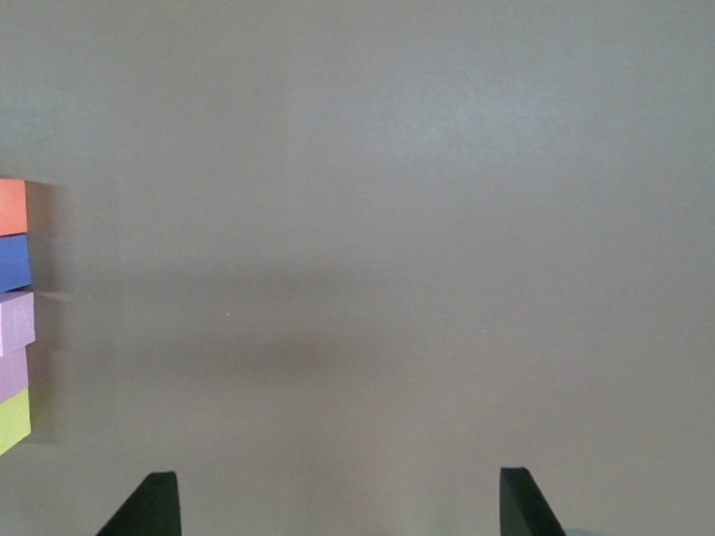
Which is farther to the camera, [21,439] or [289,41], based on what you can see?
[21,439]

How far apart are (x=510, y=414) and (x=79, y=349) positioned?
0.545 m

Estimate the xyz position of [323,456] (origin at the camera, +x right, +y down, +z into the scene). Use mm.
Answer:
(-44, 243, 696)

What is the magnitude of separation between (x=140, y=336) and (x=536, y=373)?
19.44 inches

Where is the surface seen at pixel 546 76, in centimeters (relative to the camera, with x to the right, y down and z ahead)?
(21.4, -21.6, 61.1)

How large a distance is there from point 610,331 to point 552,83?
30.4 centimetres

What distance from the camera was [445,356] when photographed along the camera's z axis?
26.32 inches

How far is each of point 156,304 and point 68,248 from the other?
124 mm

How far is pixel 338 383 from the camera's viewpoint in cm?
67.9

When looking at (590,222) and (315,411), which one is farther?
(315,411)

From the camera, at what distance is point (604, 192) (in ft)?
2.064

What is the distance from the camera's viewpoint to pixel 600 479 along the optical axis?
0.686m

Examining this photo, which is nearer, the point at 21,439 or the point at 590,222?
the point at 590,222

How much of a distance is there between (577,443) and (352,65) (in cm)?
54.0

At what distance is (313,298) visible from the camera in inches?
26.11

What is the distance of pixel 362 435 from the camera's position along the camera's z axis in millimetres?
689

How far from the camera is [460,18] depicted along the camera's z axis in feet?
1.984

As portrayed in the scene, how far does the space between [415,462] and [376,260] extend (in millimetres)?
267

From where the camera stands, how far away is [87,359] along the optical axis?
68.6 centimetres

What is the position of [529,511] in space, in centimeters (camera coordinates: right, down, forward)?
(4.0, 5.6, 12.2)

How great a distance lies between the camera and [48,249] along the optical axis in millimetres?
664
